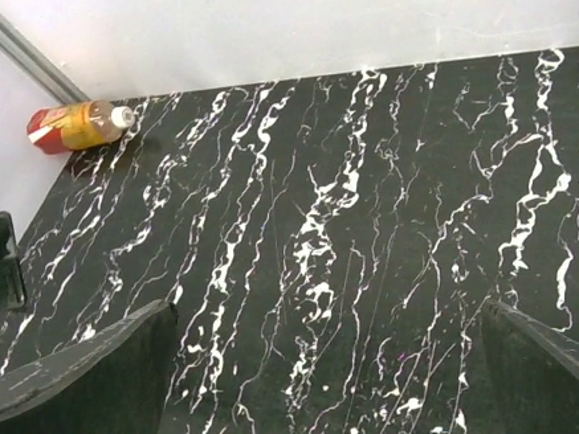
1. Tell me which of the surface at 517,130 and the surface at 237,5 is more distant from the lens. Answer in a sentence.
Comparing the surface at 517,130 with the surface at 237,5, the object at greater depth is the surface at 237,5.
2. Depth of the surface at 138,170 from the viewer? Answer in a sentence.
The camera is separated from the surface at 138,170 by 0.786 metres.
3. Say the depth of the surface at 285,196. Answer in a sentence.
As far as I can tell, the surface at 285,196 is 0.621 metres from the camera.
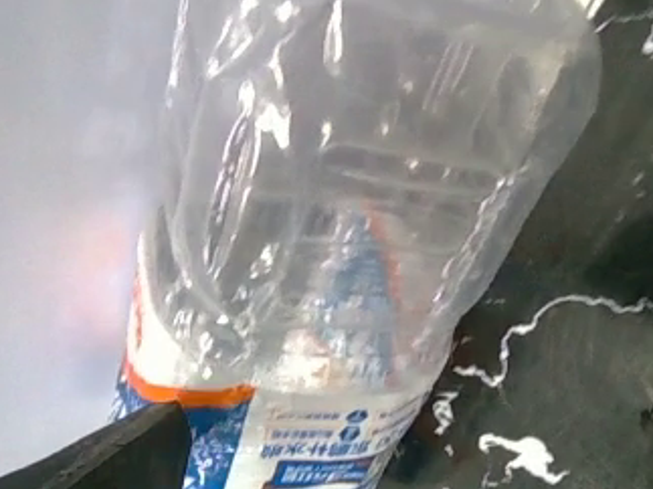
4. Tell me which of the surface at 79,279 and the surface at 304,154 is more distant from the lens. Answer in a sentence.
Comparing the surface at 79,279 with the surface at 304,154, the object at greater depth is the surface at 79,279.
5. Depth of the surface at 417,294 from the viewer? Answer in a sentence.
The camera is separated from the surface at 417,294 by 0.149 metres.
6. Say the depth of the surface at 589,378. Answer in a sentence.
As far as I can tell, the surface at 589,378 is 0.154 metres from the camera.
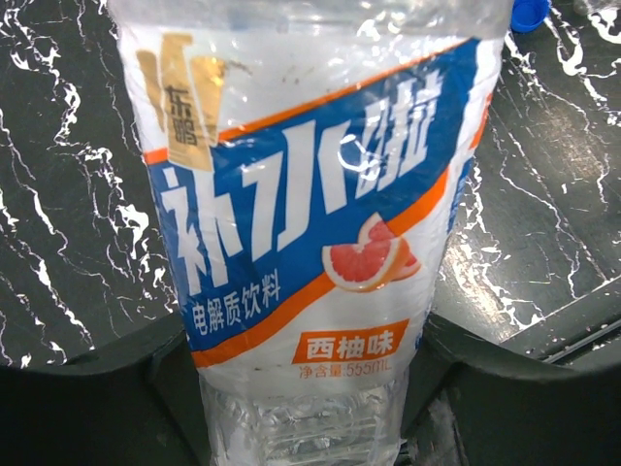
7. Tell me which of the surface at 182,390 and the surface at 60,174 is more distant from the lens. Answer in a sentence.
Comparing the surface at 182,390 with the surface at 60,174, the object at greater depth is the surface at 60,174.
8. Depth of the surface at 334,416 from the viewer? Answer in a sentence.
The camera is separated from the surface at 334,416 by 0.087 metres.
9. Say the depth of the surface at 37,54. Answer in a sentence.
As far as I can tell, the surface at 37,54 is 0.406 metres from the camera.
